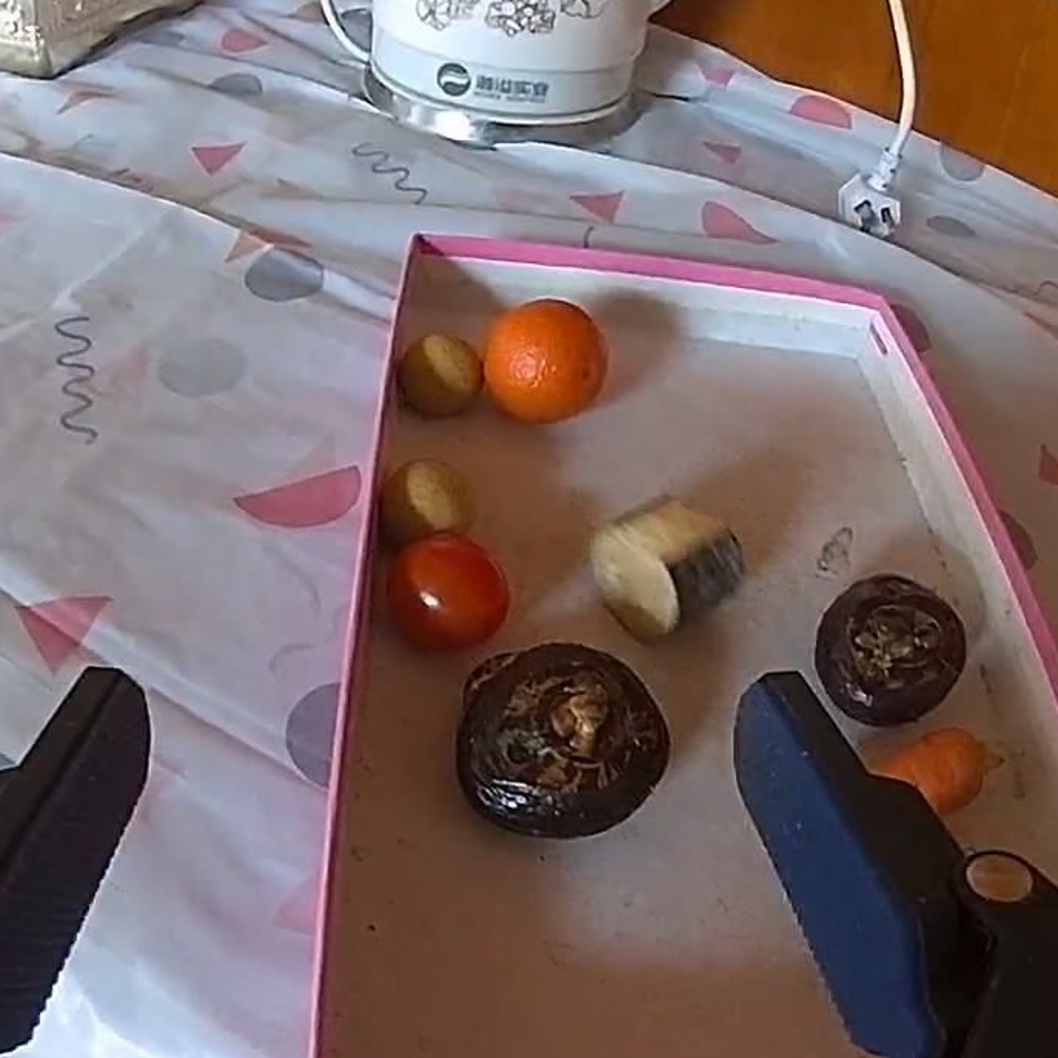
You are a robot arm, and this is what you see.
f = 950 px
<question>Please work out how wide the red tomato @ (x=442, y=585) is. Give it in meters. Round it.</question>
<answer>0.03 m</answer>
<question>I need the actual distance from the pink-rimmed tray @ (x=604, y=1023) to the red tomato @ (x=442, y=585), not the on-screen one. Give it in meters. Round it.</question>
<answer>0.11 m</answer>
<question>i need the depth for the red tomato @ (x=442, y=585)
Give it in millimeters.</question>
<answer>223 mm</answer>
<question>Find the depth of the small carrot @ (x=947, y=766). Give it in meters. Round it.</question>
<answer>0.19 m</answer>
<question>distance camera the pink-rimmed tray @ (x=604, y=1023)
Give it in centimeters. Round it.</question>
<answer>17 cm</answer>
